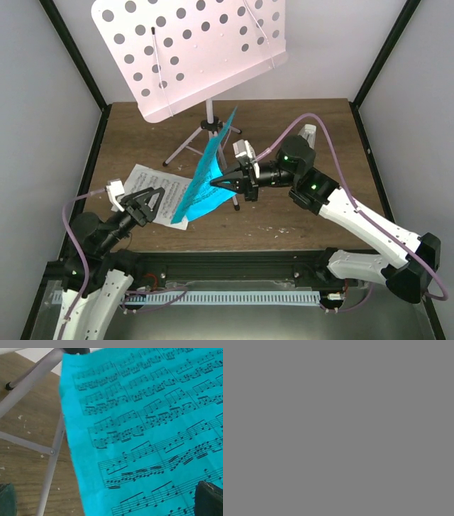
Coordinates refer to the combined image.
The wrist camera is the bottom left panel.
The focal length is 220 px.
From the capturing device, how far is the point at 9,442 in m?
0.469

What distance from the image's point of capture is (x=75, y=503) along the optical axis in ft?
1.756

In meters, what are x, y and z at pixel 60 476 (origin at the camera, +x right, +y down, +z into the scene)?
(-0.122, 0.105, 0.546)

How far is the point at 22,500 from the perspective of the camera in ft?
1.376

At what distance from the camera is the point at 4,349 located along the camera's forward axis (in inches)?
11.13

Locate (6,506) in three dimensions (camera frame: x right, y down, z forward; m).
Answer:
(-0.040, 0.029, 0.086)

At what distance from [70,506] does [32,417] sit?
24.5 cm

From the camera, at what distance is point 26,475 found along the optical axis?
18.04 inches

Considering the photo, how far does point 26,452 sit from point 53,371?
450 mm

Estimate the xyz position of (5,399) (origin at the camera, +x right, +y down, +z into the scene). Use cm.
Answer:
(-17.4, -5.3, 35.9)

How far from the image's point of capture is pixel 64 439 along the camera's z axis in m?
0.650

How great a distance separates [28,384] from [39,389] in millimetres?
361

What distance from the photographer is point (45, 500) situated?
1.247 ft

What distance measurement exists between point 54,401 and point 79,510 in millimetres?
360

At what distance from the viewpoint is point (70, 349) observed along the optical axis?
30.6 centimetres

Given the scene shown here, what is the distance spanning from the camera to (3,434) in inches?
14.57

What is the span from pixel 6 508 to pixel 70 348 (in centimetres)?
26.3

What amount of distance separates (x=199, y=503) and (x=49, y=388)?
72.3 cm
